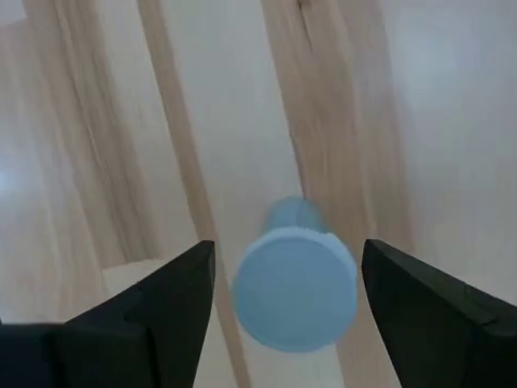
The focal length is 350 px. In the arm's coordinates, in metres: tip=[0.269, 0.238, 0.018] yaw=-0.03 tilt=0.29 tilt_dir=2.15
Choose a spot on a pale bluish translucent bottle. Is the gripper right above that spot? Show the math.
Pale bluish translucent bottle: pixel (294, 286)
Where the gripper would land: (291, 259)
Error right in the picture ≈ 0.003 m
Error up in the picture ≈ 0.005 m, after correcting for the viewing angle (in raw pixels, the point is below the landing spot)
Picture right, in the arm's axes = (cos(yaw), sin(yaw)) = (cos(-0.03), sin(-0.03)) = (1.000, -0.030)
Picture up, in the arm's axes = (-sin(yaw), cos(yaw)) = (0.030, 1.000)
Move = error right · picture right + error up · picture up = 0.003 · (1.000, -0.030) + 0.005 · (0.030, 1.000) = (0.003, 0.005) m
New position = tip + move = (0.269, 0.238) + (0.003, 0.005) = (0.272, 0.243) m
Length of the move = √(0.003² + 0.005²) = 0.006 m
Lined up (within 0.02 m)? 0.006 < 0.02, so yes
